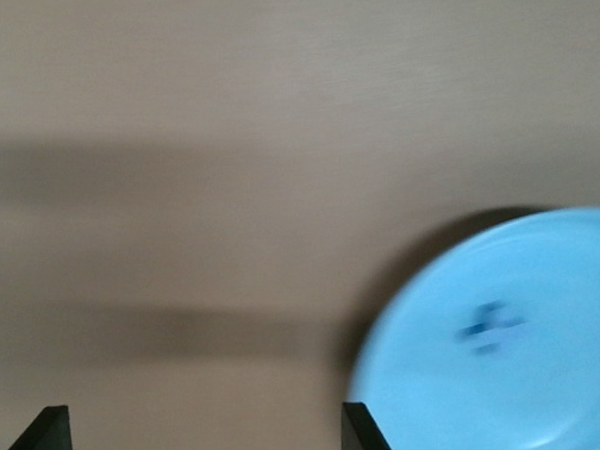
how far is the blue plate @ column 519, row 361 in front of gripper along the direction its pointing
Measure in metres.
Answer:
0.087 m
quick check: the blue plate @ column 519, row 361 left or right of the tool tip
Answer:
right
